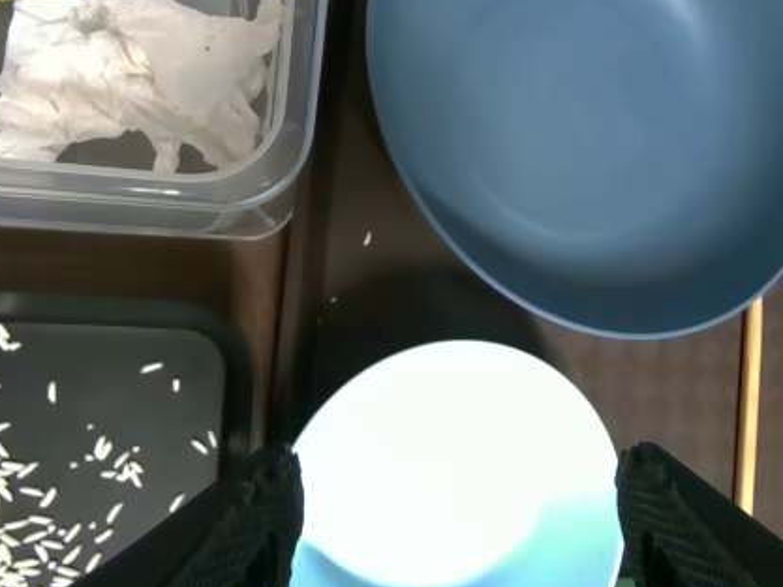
To be in line with the white tissue, the fingertips should slide 9.9 cm left.
Viewed through the wrist-mounted camera, the white tissue is displaced vertically from the gripper's boresight by 4.6 cm up.
